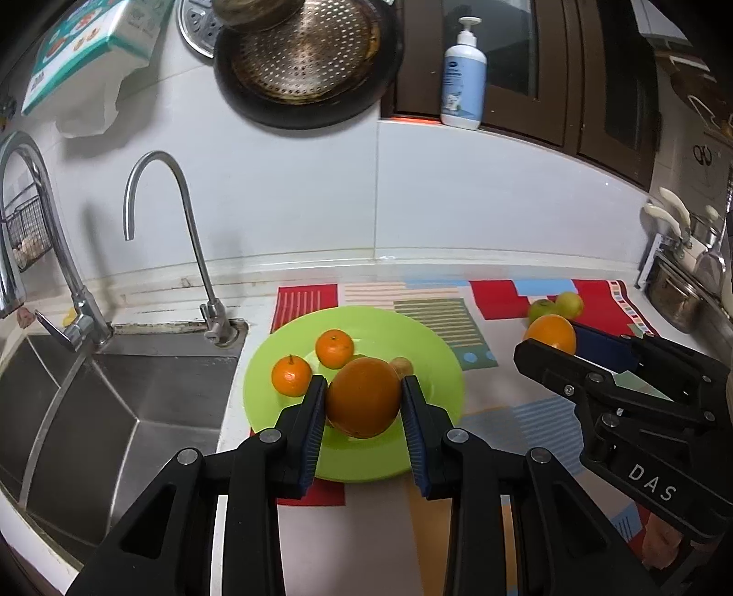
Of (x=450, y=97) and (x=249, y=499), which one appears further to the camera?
(x=450, y=97)

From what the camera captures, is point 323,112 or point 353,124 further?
point 353,124

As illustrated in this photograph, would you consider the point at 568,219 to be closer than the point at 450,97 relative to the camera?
No

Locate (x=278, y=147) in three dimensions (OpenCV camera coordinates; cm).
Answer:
(-10.8, -21.0, 30.5)

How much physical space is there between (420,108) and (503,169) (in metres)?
0.155

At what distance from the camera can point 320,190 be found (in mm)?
348

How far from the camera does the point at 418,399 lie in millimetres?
100

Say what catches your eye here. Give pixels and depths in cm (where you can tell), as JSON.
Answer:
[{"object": "green plate", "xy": [440, 367], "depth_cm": 28.5}, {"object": "soap bottle", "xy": [463, 78]}, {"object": "pan", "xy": [302, 59]}, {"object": "steel sink", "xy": [114, 404]}]

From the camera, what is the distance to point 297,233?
38.3 cm

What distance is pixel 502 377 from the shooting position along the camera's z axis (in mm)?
291

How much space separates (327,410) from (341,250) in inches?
12.83

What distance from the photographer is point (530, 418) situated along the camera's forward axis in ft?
0.796

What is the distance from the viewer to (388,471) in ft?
0.640

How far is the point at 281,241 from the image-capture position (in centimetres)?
38.7

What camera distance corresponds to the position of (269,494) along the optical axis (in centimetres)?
5.7

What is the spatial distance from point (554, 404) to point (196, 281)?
52.6 cm

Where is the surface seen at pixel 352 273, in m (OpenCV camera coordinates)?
(-0.016, -0.057, 0.413)

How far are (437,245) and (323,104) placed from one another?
263mm
